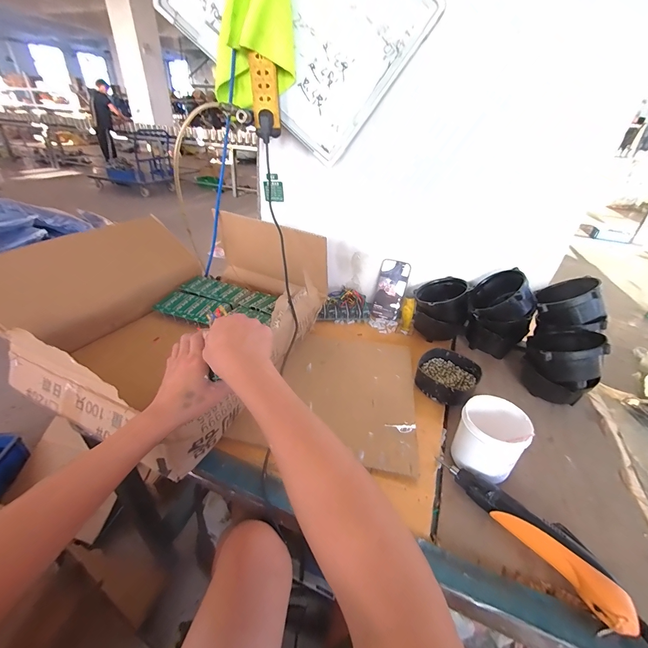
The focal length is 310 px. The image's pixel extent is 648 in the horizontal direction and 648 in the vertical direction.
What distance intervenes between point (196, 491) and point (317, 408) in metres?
0.726

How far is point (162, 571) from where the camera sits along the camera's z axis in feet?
3.298

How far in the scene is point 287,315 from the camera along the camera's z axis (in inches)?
24.89

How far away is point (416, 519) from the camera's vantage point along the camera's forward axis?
45.0cm

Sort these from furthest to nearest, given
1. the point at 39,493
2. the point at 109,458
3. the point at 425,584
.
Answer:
1. the point at 109,458
2. the point at 39,493
3. the point at 425,584

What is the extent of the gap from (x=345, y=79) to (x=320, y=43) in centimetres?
8.3

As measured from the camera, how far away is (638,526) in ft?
1.494

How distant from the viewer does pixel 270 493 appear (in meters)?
0.459

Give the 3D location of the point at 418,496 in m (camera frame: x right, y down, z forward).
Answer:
(0.144, 0.263, 0.473)

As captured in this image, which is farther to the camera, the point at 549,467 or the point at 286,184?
the point at 286,184

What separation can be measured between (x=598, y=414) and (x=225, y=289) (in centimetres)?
87.5

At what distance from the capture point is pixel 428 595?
202 mm

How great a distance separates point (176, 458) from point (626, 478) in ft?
2.360

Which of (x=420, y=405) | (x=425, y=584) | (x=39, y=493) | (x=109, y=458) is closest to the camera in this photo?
(x=425, y=584)

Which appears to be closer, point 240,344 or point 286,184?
point 240,344

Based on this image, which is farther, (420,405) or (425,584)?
(420,405)

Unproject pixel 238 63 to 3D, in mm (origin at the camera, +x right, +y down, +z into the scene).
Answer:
(-183, -561, 669)

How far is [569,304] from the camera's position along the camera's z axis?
25.78 inches

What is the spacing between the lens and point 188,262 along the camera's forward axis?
0.829 metres

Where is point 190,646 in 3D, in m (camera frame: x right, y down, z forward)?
(-0.148, 0.357, 0.343)

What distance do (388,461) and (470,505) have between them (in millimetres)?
133

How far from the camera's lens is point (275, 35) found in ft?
2.074

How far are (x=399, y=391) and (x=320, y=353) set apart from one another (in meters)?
0.193
